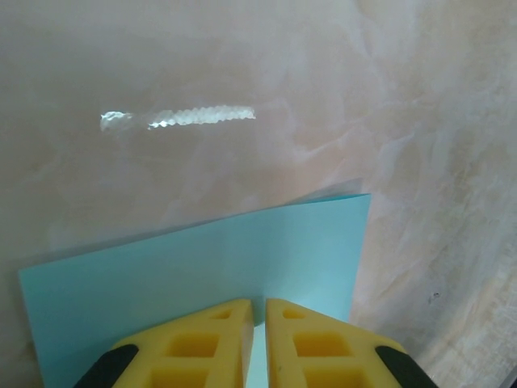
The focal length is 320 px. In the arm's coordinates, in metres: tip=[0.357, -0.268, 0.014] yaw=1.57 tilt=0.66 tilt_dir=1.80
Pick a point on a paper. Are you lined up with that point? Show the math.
Paper: pixel (295, 254)
Where the gripper would land if it went straight down: (256, 312)
Offset right in the picture ≈ 0.015 m
Offset up in the picture ≈ 0.015 m
Picture right, in the arm's axes = (cos(yaw), sin(yaw)) = (cos(1.57), sin(1.57)) = (0.001, 1.000)
Picture up, in the arm's axes = (-sin(yaw), cos(yaw)) = (-1.000, 0.001)
Move = offset right · picture right + offset up · picture up = 0.015 · (0.001, 1.000) + 0.015 · (-1.000, 0.001) = (-0.015, 0.015) m
Goal = tip + move = (0.357, -0.268) + (-0.015, 0.015) = (0.342, -0.253) m
Distance to move = √((-0.015)² + 0.015²) = 0.021 m
Lined up (within 0.02 m)? 0.021 ≥ 0.02, so no
